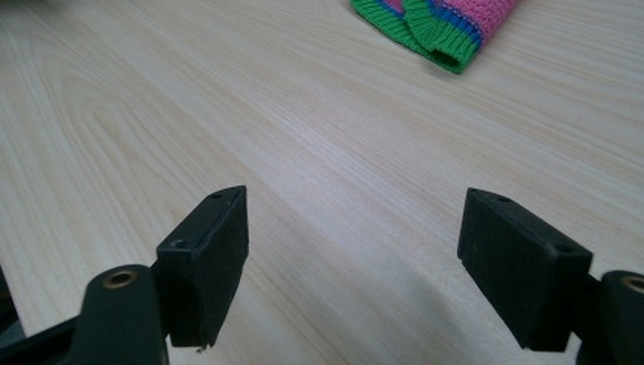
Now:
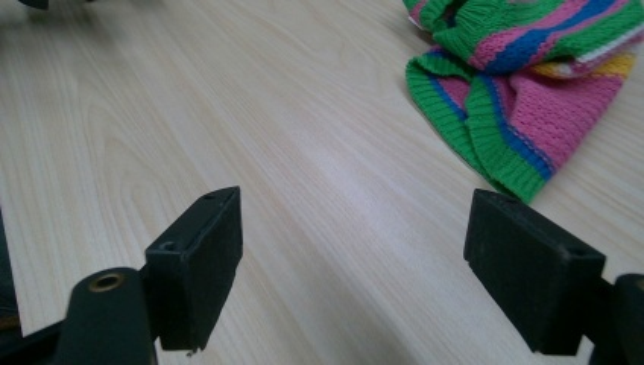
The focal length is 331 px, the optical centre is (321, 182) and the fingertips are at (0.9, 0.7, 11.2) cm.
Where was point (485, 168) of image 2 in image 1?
[424, 46]
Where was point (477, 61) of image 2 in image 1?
out of view
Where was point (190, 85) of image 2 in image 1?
[145, 29]
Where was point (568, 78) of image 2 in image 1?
out of view
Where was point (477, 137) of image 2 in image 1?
[415, 26]
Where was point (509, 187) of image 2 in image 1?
[444, 51]
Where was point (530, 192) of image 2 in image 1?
[464, 52]
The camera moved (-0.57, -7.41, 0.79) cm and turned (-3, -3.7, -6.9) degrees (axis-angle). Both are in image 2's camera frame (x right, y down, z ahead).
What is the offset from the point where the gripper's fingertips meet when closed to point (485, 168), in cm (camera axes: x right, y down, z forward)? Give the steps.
Match in image 1: (424, 46)
Lens distortion: small
Without the rotation = (424, 46) rotated by (3, 3.7, 6.9) degrees = (468, 37)
Parallax in y = 37 - 168 = -131 px
Pixels from centre = 37 - 182 = -145 px
Depth = (focal length * move down - pixels from centre * move ahead) / parallax = (331 * (-7.41) - (-145) * 0.79) / (-131) = (-2452.71 - (-114.55)) / (-131) = -2338.16 / (-131) = 17.8 cm
Right of the camera = (x - centre x) * depth / focal length = (485 - 321) * 17.8 / 331 = 8.8 cm
Down from the camera = (y - centre y) * depth / focal length = (168 - 182) * 17.8 / 331 = -0.8 cm
Offset = (right, down, depth) - fingertips = (8.8, -0.8, 17.8) - (0.9, 0.7, 11.2) = (7.9, -1.5, 6.6) cm
Would closing now pinch that exact spot? no
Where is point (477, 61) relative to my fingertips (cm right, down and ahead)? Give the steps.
Match in image 1: out of view, so can't triangulate
Depth ~ 19.9 cm
Right of the camera = (x - centre x) * depth / focal length = (477 - 321) * 19.9 / 331 = 9.4 cm
Down from the camera = (y - centre y) * depth / focal length = (61 - 182) * 19.9 / 331 = -7.3 cm
Offset = (right, down, depth) - fingertips = (9.4, -7.3, 19.9) - (0.9, 0.7, 11.2) = (8.5, -8.0, 8.7) cm
Would closing now pinch that exact spot? no
